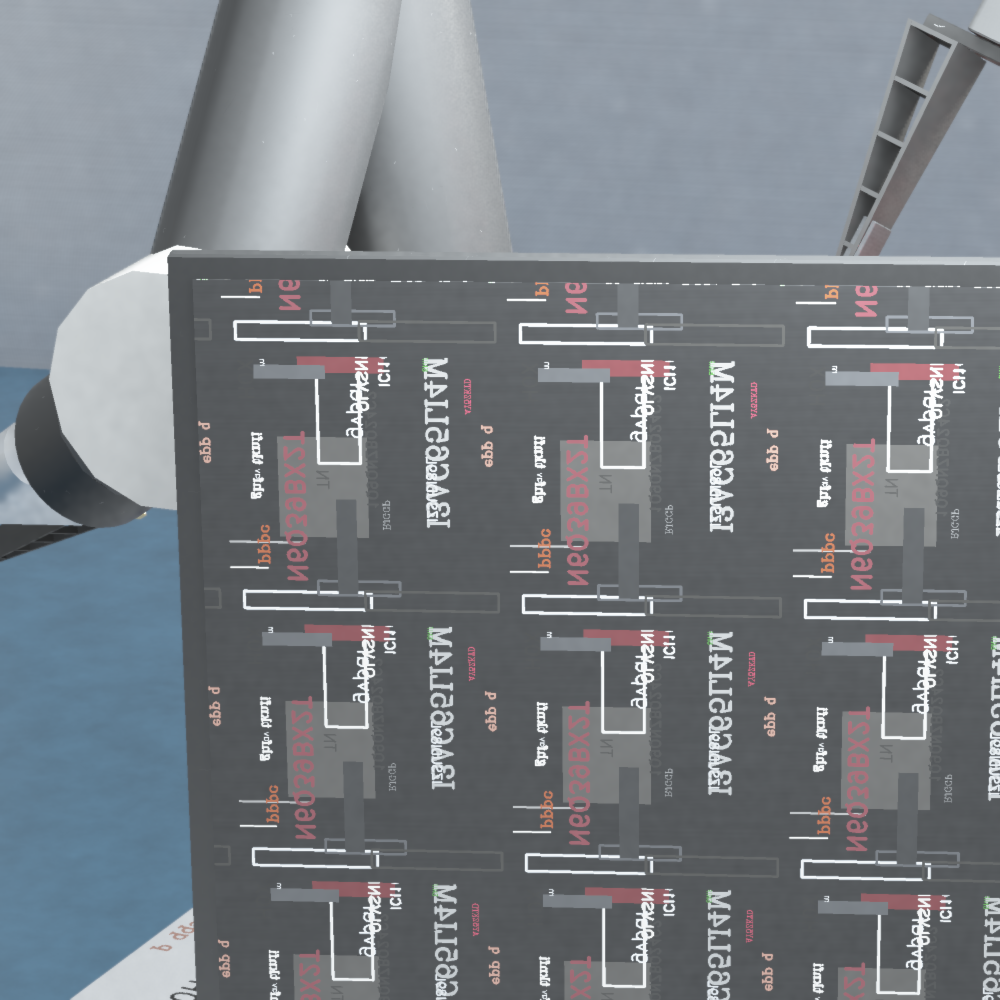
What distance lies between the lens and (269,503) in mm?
1465

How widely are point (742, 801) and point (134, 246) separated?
3887 mm

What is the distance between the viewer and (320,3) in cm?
154.9

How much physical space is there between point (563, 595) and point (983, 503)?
0.16m

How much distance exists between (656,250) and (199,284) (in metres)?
3.71

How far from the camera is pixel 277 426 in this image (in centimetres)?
145.5

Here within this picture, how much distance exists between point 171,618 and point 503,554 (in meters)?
3.02

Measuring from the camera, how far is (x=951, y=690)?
4.810ft

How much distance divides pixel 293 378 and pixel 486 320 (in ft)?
0.24

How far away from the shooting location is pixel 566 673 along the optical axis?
1.48 meters

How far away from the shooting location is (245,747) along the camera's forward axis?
1.50m

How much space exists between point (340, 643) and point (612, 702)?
10.3 centimetres

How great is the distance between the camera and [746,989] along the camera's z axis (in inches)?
59.48

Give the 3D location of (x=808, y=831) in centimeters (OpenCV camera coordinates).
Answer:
(11.5, 12.3, 148.8)

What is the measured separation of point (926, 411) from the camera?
143.3cm

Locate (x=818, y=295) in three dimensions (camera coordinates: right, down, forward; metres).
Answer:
(0.113, -0.073, 1.423)

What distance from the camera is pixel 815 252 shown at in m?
5.08

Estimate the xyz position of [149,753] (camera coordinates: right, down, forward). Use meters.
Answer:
(-0.357, 0.258, 4.082)
